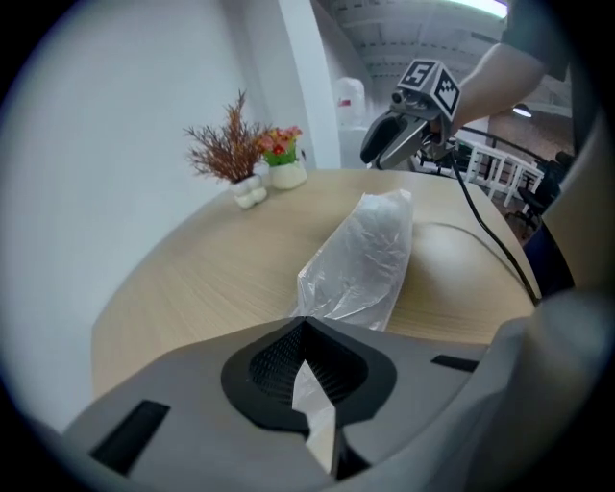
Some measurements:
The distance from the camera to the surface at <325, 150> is 37.1 inches.
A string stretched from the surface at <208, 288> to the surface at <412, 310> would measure 12.2 inches.
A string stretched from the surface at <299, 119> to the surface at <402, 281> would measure 38.0 inches.
